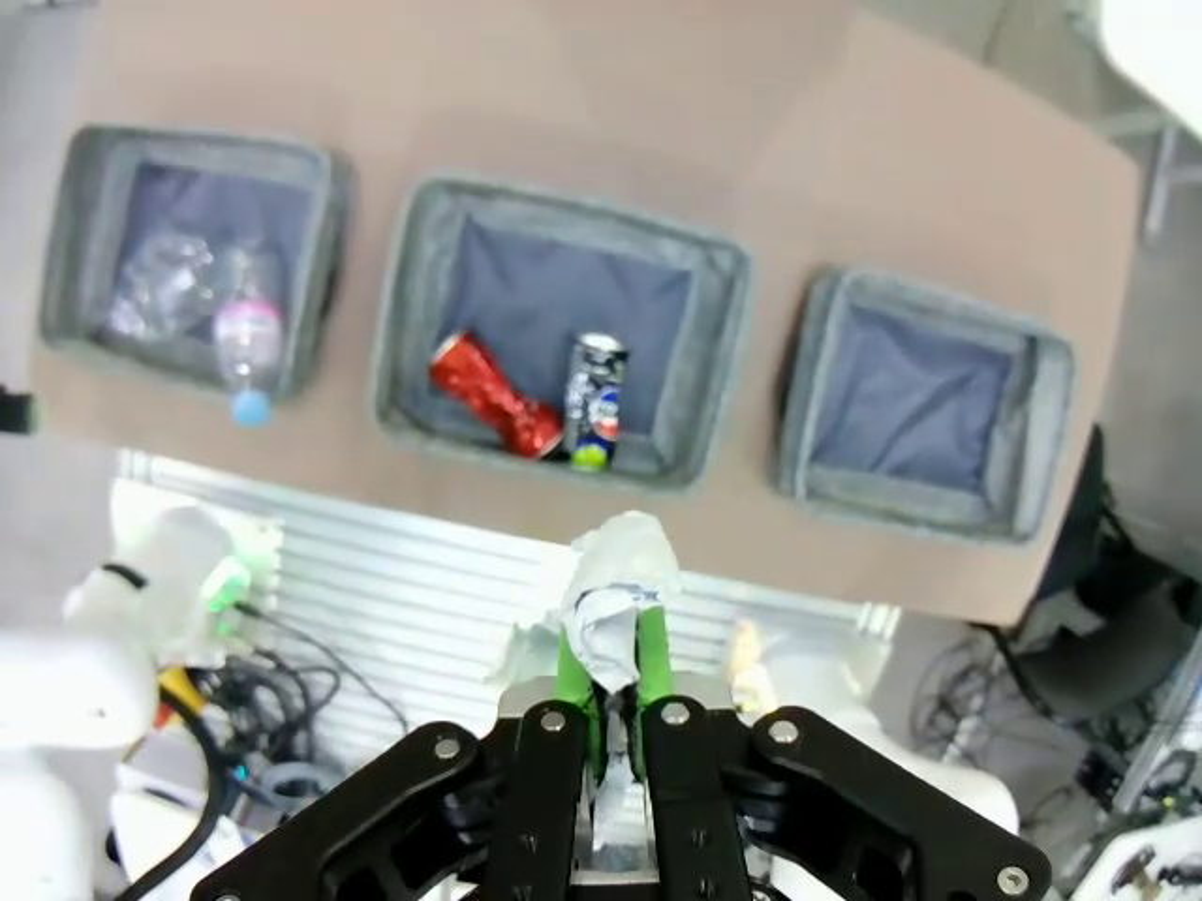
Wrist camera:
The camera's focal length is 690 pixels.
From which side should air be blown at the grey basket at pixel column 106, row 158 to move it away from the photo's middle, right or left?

right

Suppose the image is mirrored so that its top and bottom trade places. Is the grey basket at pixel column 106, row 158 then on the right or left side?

left

